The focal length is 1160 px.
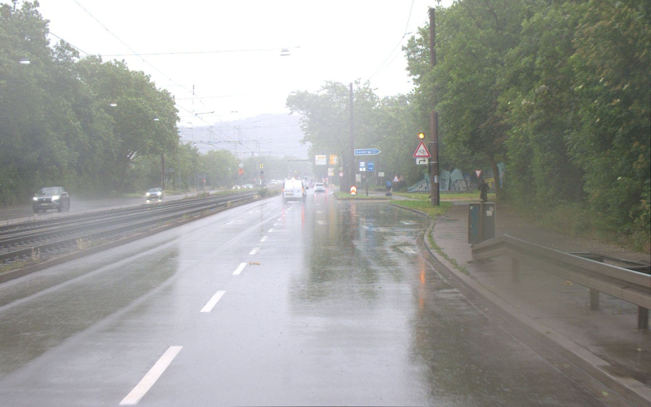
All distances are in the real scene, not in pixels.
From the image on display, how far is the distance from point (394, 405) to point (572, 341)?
319 cm

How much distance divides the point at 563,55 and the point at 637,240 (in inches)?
332

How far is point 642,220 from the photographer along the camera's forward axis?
2427 cm

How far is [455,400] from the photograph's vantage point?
8.39 metres

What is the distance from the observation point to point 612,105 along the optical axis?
24274 millimetres

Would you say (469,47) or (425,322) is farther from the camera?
(425,322)

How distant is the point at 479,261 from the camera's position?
70.1ft

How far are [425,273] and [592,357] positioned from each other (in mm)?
59647

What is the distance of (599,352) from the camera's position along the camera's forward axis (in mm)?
10117

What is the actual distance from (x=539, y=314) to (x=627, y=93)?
443 inches

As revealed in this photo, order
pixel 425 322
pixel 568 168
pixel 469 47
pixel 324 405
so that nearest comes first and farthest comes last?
pixel 324 405 → pixel 568 168 → pixel 469 47 → pixel 425 322

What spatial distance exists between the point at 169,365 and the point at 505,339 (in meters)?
12.2

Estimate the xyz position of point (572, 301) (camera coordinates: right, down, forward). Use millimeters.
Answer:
(3079, 1255, 14358)

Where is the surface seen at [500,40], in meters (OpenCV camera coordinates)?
(9.65, -8.58, 63.07)

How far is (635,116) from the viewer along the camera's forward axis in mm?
23086

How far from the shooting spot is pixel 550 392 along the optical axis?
862cm

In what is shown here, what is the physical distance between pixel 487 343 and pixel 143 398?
44.7 ft

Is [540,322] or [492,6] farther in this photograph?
[492,6]

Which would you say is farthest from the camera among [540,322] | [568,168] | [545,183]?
[545,183]

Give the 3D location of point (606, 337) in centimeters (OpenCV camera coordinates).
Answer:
(267, 129, 1093)

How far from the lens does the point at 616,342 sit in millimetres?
10712

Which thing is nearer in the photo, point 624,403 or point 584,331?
point 624,403

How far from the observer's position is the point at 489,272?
1921 centimetres
